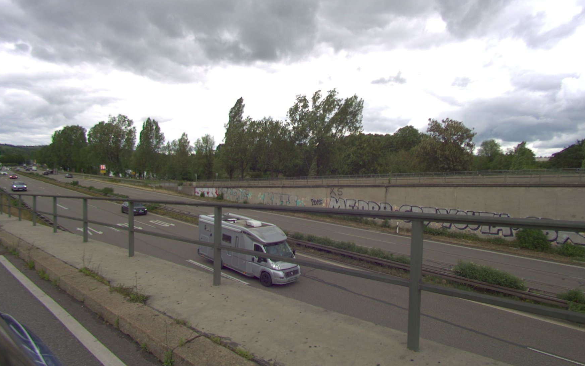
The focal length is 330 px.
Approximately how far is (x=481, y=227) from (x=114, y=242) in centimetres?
3118

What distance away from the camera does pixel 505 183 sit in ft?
93.9

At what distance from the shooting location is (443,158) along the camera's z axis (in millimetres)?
39761

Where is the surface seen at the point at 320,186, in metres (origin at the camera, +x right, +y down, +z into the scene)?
(3.54, 0.45, 42.25)

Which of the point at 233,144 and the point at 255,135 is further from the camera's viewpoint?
the point at 233,144

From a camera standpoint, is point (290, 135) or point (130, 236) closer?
point (130, 236)

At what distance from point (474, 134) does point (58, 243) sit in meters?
43.3

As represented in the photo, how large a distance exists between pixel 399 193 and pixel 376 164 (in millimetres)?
13944

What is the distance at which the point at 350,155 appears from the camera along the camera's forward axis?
49236mm

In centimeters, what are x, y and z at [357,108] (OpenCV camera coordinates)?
(1199, -1328, 6067)

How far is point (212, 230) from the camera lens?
2020 centimetres

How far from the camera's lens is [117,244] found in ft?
83.8

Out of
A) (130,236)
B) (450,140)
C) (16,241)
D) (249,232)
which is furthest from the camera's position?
(450,140)

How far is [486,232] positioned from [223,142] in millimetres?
52251

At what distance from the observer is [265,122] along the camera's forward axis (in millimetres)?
61084

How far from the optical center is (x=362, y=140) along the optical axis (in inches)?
1939

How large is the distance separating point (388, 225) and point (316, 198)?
10375mm

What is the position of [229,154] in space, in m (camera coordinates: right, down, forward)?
(-12.70, -5.59, 66.98)

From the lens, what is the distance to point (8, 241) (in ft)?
27.0

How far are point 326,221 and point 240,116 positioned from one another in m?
46.7

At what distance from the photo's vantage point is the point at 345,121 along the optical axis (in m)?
63.3

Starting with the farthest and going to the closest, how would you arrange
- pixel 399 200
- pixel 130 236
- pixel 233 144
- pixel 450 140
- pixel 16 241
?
pixel 233 144, pixel 450 140, pixel 399 200, pixel 130 236, pixel 16 241
